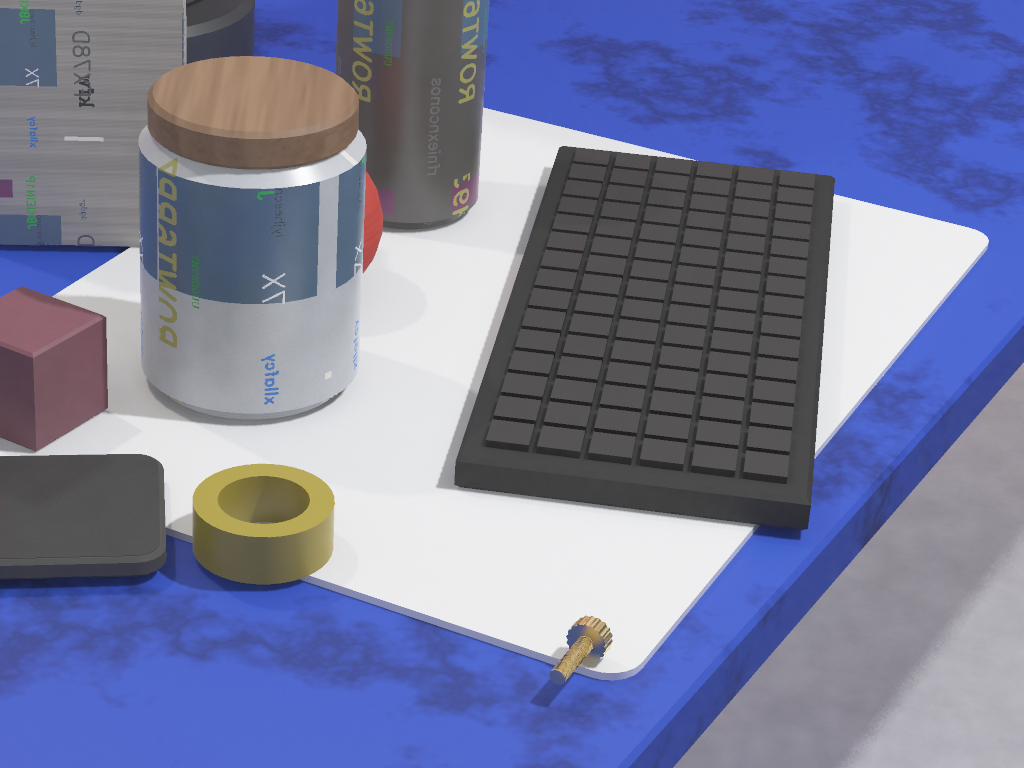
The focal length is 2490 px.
Of the bolt near (582,647) and the spot at pixel (372,231), which sits deeper in the scene?
A) the spot at pixel (372,231)
B) the bolt near (582,647)
A

Along the viewing direction, how far away is the jar near (251,236)?
A) 1.601 meters
B) 0.909 meters
B

Work out how much farther the spot at pixel (627,125) lies from the camera than the block near (49,367) does.
A) 0.154 meters
B) 0.708 meters
C) 0.330 meters
D) 1.518 meters
C

The spot at pixel (637,440) vs the spot at pixel (537,88): is the first one farther from the camera?
A) Yes
B) No
B

How far back from the lens is the spot at pixel (104,42)?
A) 1.694 meters
B) 1.032 meters
C) 0.629 meters
D) 2.780 meters
B

Tell me how far it is between the bolt near (582,647) and the jar near (251,236).
A) 0.130 meters
B) 0.206 meters
B

